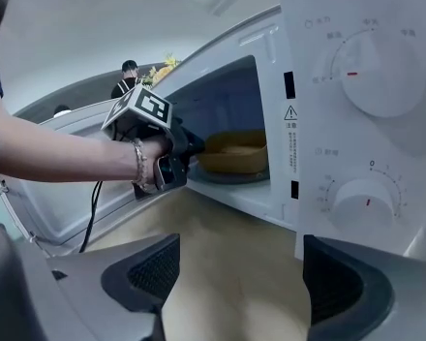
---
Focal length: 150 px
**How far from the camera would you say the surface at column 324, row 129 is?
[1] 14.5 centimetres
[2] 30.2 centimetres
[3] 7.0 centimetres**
[3]

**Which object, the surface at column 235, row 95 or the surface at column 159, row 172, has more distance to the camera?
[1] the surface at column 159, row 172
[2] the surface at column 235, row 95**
[2]

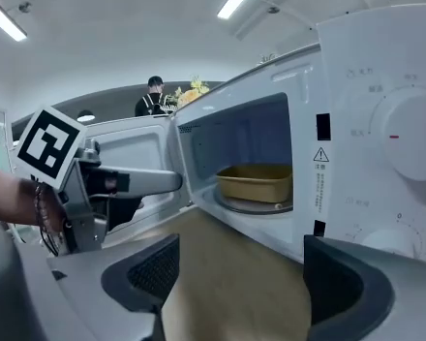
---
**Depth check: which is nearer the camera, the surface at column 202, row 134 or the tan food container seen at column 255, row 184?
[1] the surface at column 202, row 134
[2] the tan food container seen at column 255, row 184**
[2]

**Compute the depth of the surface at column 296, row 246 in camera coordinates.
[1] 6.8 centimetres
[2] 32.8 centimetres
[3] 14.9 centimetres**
[3]

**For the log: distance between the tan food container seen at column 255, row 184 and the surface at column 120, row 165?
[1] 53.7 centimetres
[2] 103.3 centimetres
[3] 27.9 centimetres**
[3]

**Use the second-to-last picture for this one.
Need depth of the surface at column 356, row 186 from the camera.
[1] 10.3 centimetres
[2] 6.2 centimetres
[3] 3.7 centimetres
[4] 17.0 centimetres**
[2]

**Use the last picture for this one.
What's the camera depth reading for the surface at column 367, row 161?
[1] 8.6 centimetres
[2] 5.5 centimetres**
[2]

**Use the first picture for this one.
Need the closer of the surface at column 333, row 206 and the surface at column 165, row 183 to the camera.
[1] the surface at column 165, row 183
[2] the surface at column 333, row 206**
[2]

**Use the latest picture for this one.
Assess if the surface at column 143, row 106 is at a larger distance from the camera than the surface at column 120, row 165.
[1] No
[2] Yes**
[2]

